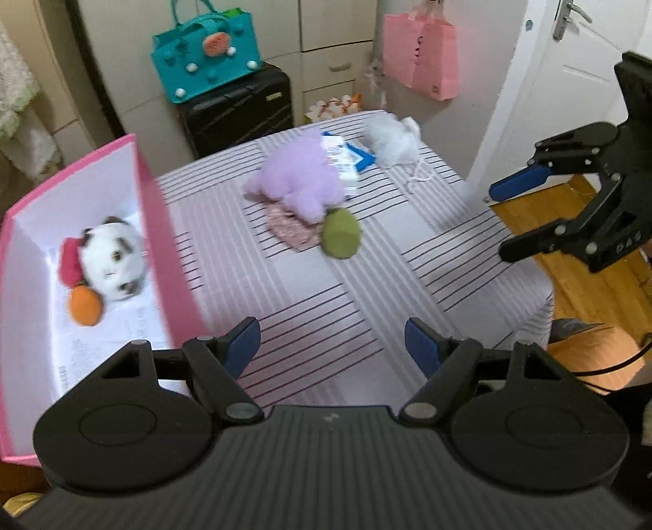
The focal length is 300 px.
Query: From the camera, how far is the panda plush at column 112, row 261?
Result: 232 millimeters
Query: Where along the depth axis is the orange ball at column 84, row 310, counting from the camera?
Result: 234 millimeters
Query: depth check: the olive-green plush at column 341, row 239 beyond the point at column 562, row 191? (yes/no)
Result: No
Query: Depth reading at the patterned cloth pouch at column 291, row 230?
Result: 299 millimeters
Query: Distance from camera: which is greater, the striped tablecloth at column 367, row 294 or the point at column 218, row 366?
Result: The striped tablecloth at column 367, row 294
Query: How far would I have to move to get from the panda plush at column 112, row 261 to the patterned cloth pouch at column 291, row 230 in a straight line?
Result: 181 millimeters
